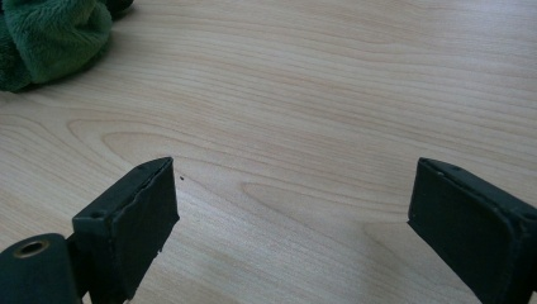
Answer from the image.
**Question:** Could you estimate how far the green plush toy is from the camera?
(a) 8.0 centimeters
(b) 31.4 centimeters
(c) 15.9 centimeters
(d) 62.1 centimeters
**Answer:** (c) 15.9 centimeters

